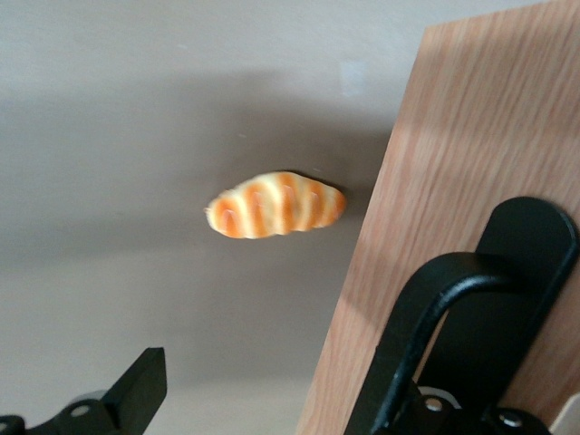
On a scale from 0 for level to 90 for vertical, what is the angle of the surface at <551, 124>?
~84°
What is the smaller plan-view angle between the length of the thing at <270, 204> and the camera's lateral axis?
~2°
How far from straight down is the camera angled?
~25°
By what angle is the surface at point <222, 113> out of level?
~0°
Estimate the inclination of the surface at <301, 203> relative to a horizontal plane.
~17°
